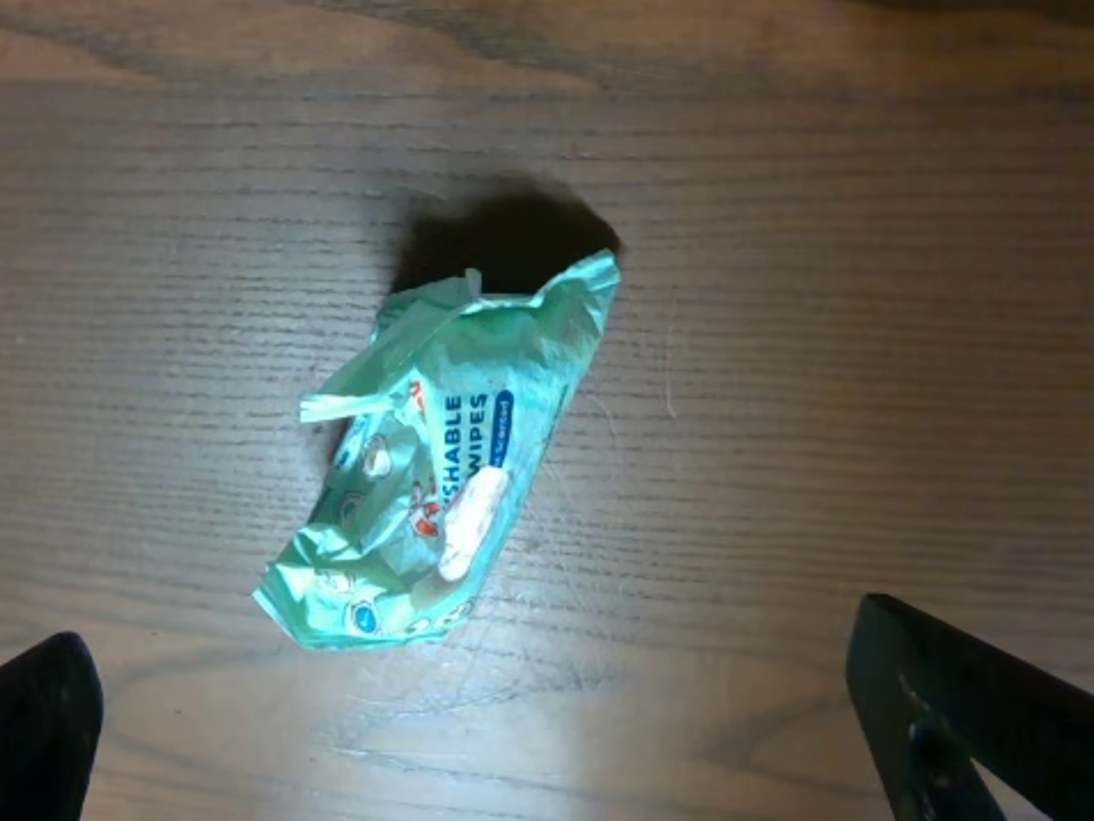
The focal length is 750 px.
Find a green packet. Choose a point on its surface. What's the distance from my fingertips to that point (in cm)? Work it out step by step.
Where the fingertips would meet: at (447, 678), depth ≈ 9.5 cm
Green packet: at (452, 393), depth ≈ 15.5 cm
Ahead = object depth - fingertip depth = 15.5 - 9.5 = 6.0 cm
Right of the fingertips ≈ 0.1 cm
Down from the fingertips ≈ -3.7 cm
Straight-line distance = sqrt(ahead^2 + right^2 + down^2) = sqrt(6.0^2 + 0.1^2 + (-3.7)^2) = 7.0 cm
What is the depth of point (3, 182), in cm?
18.9
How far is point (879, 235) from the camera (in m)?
0.18
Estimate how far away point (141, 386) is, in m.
0.21
